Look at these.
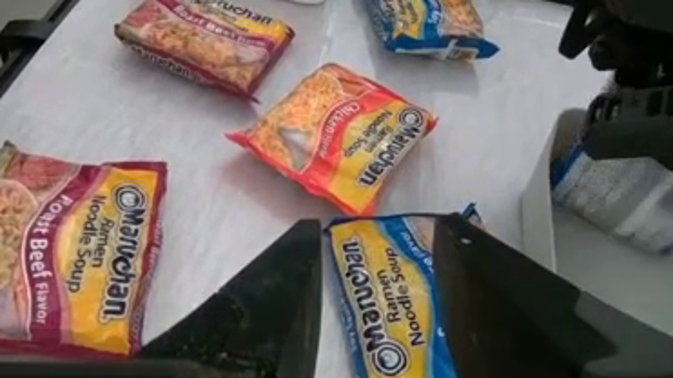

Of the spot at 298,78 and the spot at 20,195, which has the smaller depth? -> The spot at 20,195.
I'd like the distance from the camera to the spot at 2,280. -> 317 mm.
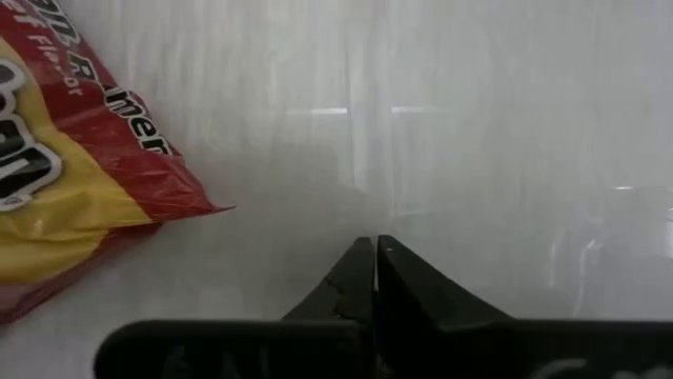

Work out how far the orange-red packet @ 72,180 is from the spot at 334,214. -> 69 mm.
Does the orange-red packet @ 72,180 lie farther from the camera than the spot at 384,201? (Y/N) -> N.
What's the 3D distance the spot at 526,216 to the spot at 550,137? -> 31 mm.
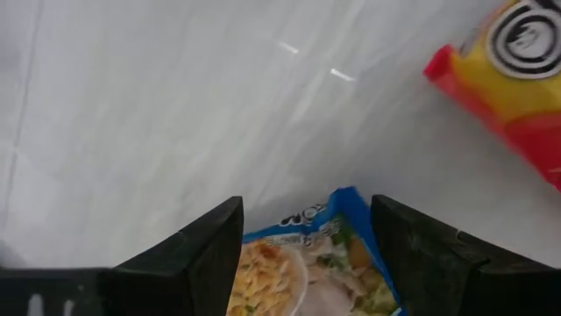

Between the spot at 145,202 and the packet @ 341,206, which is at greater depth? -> The spot at 145,202.
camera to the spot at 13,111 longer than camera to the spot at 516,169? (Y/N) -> Y.
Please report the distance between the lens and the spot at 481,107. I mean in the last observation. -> 94 mm.
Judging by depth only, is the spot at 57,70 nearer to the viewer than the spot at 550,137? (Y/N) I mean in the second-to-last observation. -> Y.
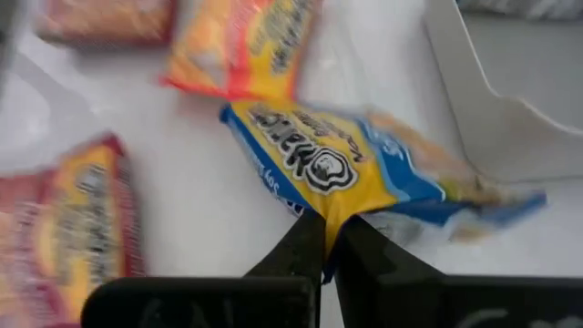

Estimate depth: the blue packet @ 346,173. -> 102 mm.
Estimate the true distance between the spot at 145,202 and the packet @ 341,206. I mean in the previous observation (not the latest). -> 130 mm.
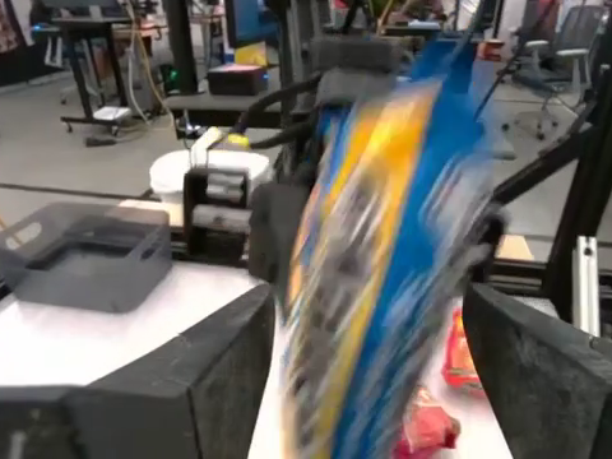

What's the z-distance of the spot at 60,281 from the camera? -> 526 mm.
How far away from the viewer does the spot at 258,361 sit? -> 88 mm.
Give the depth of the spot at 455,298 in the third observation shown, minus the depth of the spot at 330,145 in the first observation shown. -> -376 mm.
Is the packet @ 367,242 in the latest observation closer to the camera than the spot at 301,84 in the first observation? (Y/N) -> Y.
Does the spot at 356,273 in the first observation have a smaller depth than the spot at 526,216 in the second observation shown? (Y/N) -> N.
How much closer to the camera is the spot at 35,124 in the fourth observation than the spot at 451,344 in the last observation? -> 158 mm.
